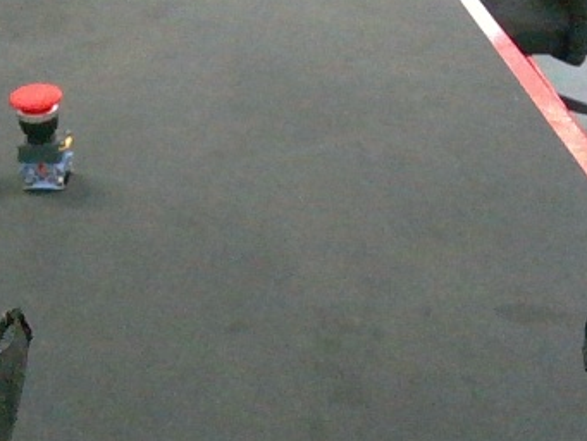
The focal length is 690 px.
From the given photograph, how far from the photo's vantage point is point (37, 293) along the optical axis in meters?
0.43

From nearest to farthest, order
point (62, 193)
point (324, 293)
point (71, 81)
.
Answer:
point (324, 293), point (62, 193), point (71, 81)

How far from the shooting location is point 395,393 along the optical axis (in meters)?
0.39

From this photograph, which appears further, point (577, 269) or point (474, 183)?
point (474, 183)

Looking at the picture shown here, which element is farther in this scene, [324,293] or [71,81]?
[71,81]

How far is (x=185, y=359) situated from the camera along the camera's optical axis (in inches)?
15.65

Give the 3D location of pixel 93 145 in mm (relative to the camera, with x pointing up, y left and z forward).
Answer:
(66, 178, 603)

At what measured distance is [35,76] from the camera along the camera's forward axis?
0.73 metres

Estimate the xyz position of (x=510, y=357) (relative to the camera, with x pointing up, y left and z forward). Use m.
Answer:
(-0.079, -0.125, 0.416)

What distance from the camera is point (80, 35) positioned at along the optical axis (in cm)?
84.9

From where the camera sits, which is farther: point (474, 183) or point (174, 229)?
point (474, 183)

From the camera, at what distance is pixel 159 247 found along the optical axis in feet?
1.59

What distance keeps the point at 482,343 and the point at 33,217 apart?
32.3cm

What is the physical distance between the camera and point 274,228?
51.2 centimetres

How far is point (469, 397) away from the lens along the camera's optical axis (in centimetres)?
38.9

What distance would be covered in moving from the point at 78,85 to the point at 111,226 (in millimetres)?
286

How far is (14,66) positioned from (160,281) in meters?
0.44

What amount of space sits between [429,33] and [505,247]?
1.568 feet

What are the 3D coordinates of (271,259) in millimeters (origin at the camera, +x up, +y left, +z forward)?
(-27, 16, 480)

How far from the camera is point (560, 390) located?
0.40 m

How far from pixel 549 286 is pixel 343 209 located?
15.5cm

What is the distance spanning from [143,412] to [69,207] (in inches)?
8.24

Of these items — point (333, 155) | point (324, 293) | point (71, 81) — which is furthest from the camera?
point (71, 81)
